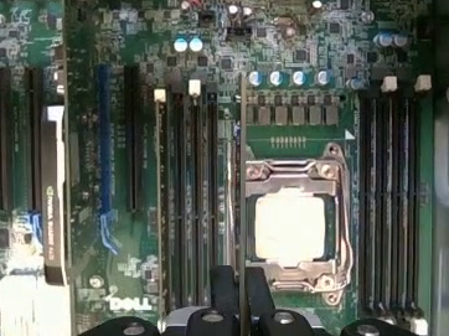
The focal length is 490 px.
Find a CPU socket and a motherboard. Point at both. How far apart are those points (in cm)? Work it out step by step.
CPU socket: at (290, 228), depth: about 29.9 cm
Motherboard: at (300, 52), depth: about 30.2 cm
Gap across the image: about 10.9 cm
Depth gap = 30.2 - 29.9 = 0.3 cm
Straight-line distance = sqrt(gap across the image^2 + depth gap^2) = sqrt(10.9^2 + 0.3^2) = 10.9 cm
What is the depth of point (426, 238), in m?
0.30
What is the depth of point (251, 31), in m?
0.29
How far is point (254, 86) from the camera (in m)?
0.30
